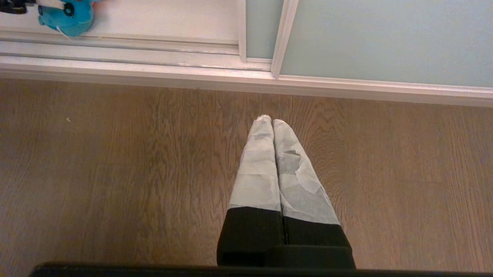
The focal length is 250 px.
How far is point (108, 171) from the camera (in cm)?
64.7
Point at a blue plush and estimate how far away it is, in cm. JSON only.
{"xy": [69, 20], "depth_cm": 57.3}
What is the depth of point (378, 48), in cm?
48.4
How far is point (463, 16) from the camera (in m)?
0.390
